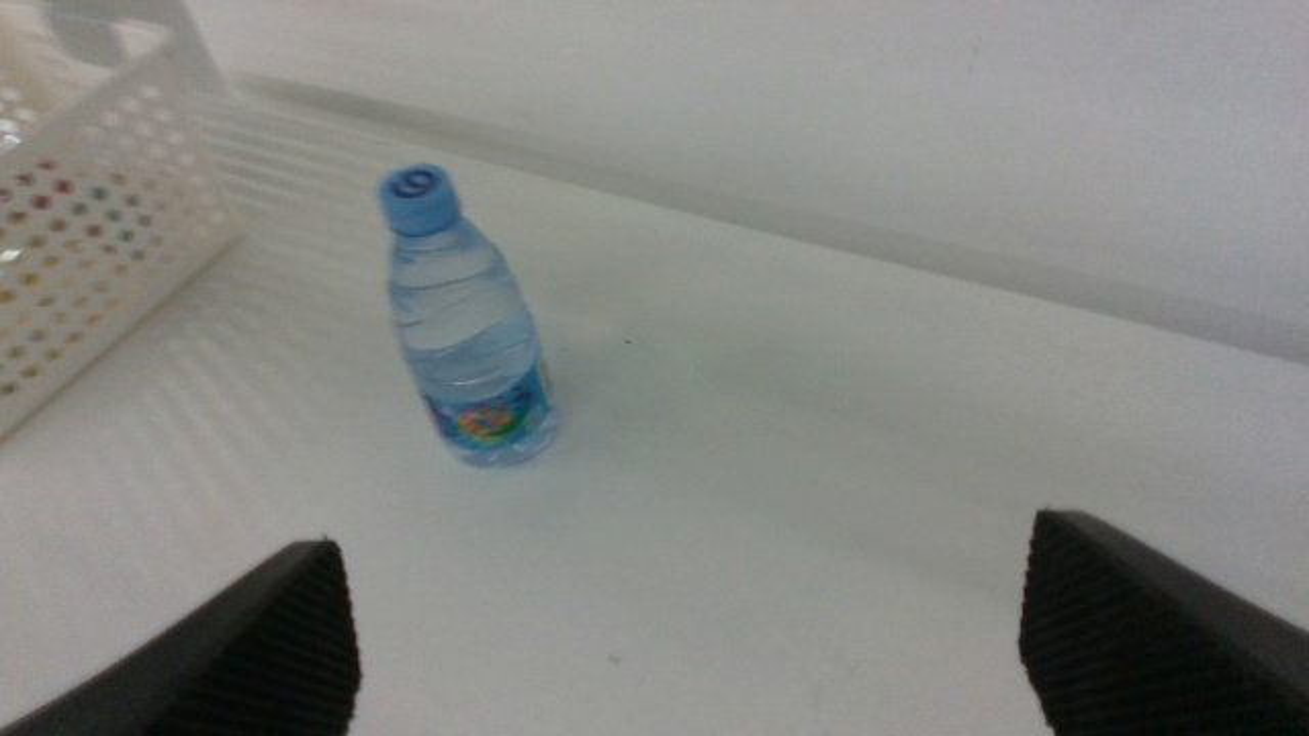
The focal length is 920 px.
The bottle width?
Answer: 62 millimeters
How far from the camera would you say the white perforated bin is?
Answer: 585 millimeters
